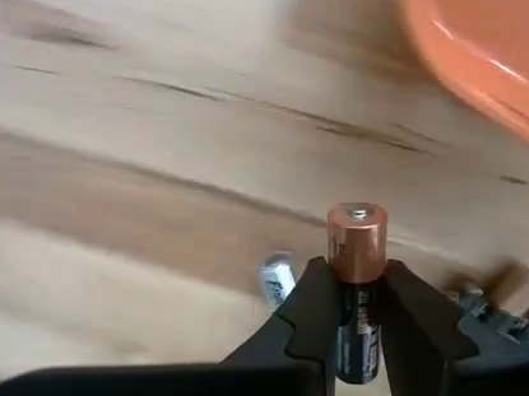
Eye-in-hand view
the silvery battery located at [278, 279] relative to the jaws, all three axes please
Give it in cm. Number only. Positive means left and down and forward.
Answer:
[3.0, 3.1, 5.3]
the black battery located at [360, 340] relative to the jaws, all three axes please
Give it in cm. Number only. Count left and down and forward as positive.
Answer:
[0.2, 0.7, -1.6]
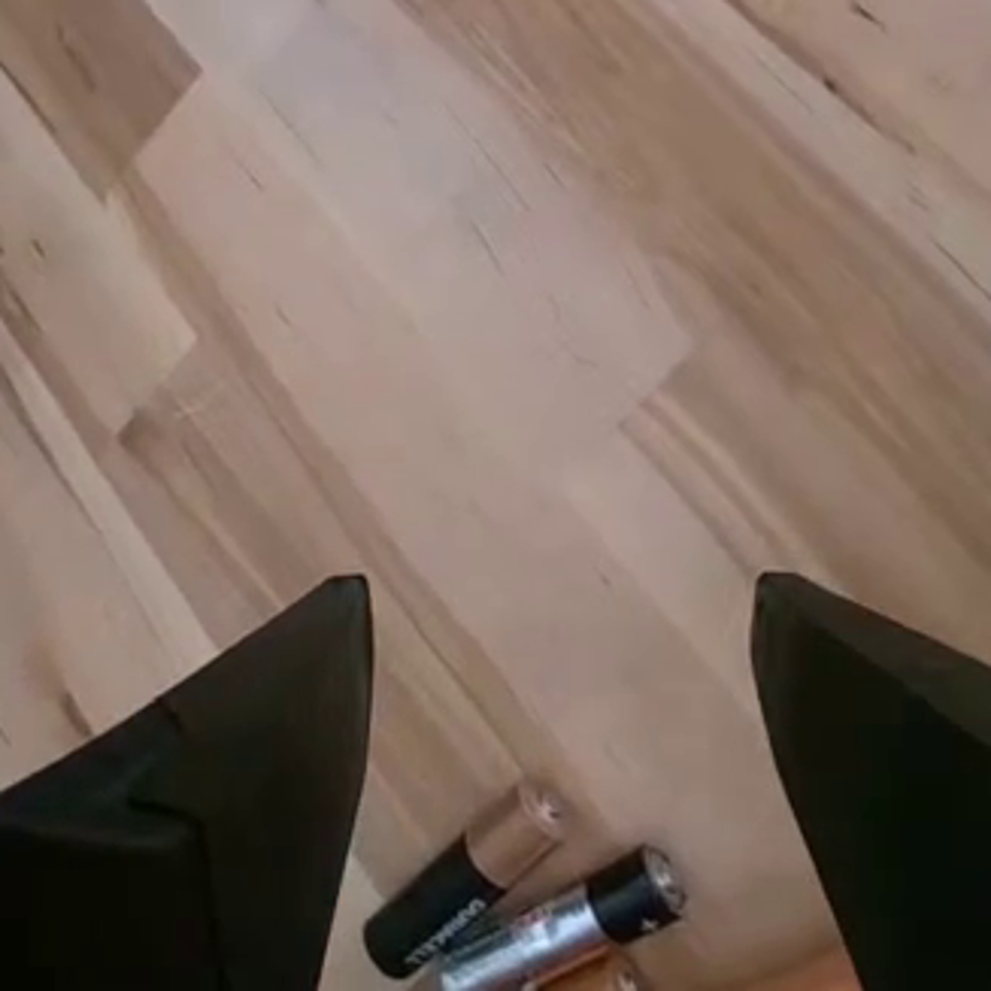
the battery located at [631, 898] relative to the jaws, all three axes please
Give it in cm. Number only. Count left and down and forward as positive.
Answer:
[-1.6, 8.4, 4.2]
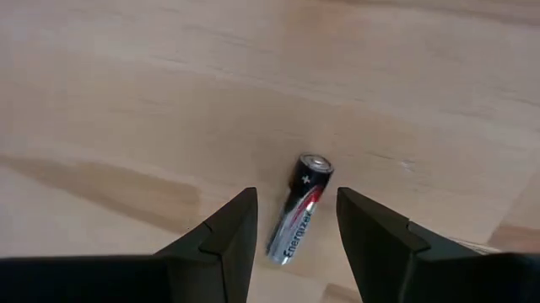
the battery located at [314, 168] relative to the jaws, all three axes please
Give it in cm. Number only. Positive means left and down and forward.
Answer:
[-0.5, -1.1, 0.4]
